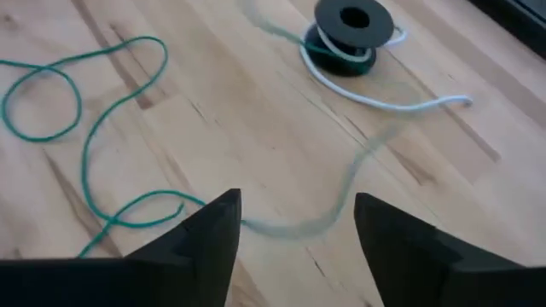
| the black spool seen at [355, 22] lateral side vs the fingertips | Right |
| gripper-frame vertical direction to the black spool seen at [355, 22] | Up |
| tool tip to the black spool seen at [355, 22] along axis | 16 cm |
